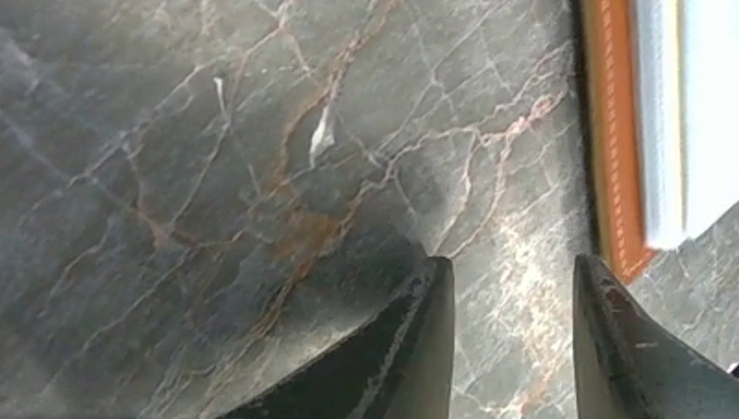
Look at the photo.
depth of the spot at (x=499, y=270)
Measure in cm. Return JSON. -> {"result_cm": 16.3}
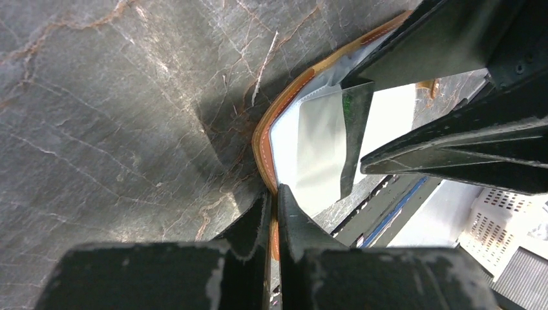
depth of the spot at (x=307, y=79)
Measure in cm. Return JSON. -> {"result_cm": 14.2}
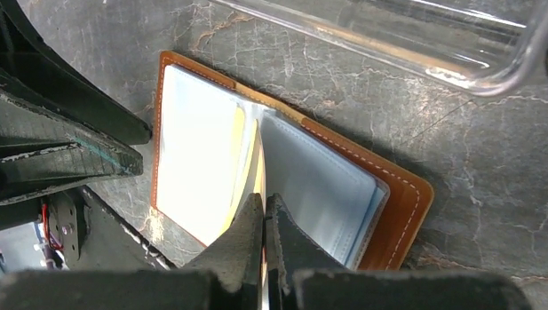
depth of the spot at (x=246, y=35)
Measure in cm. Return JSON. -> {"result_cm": 17.7}
